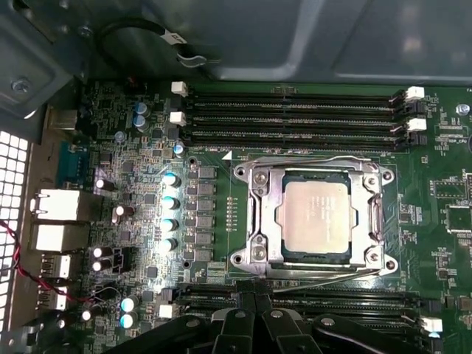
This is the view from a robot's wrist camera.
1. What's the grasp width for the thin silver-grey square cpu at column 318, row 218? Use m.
0.043 m.
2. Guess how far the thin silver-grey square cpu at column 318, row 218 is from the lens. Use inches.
7.0 in.
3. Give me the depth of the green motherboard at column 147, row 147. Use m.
0.195 m.
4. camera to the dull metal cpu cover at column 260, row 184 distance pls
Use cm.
18.3 cm.
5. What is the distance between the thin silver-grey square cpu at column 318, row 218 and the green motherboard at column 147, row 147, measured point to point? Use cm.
11.9 cm.
